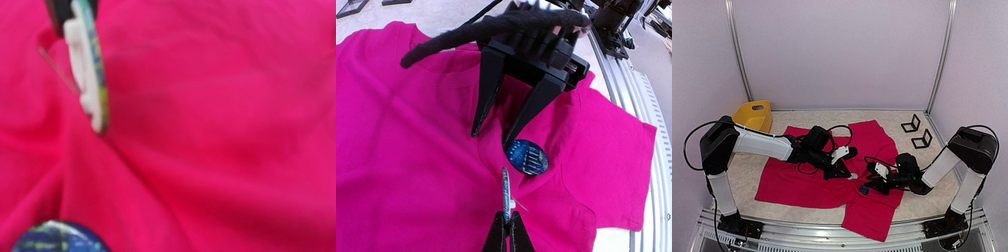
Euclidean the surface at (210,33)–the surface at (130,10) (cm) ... 7
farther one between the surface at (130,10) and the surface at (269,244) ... surface at (130,10)
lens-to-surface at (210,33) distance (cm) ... 20
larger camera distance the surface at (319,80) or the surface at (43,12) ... surface at (43,12)
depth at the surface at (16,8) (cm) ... 21
